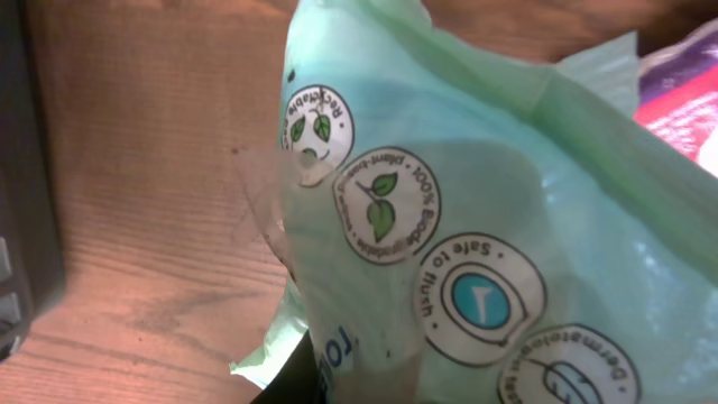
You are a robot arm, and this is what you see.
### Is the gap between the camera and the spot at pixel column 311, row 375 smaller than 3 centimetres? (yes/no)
no

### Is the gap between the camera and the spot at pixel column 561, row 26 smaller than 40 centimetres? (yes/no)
yes

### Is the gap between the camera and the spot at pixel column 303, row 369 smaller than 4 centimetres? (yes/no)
no

